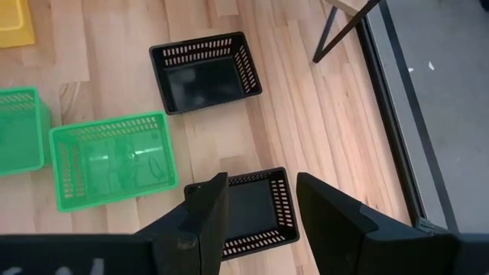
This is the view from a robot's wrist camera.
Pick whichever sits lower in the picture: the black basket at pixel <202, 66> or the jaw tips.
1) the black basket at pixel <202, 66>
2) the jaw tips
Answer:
2)
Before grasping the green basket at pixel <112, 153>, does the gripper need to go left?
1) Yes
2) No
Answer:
1)
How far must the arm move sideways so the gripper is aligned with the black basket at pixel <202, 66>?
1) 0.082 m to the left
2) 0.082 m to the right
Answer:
1)
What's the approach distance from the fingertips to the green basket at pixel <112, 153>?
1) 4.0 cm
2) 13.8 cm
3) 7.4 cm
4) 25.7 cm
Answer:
4)
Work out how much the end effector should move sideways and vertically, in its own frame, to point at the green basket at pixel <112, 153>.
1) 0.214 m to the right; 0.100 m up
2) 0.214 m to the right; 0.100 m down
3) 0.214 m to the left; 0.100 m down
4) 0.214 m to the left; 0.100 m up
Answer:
3)
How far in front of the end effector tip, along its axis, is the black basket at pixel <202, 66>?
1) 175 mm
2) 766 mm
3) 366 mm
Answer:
3)
